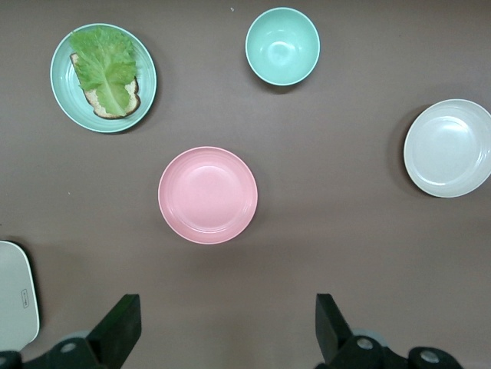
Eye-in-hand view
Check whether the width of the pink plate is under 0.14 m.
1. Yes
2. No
2. No
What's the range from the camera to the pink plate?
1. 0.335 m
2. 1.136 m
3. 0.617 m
3. 0.617 m
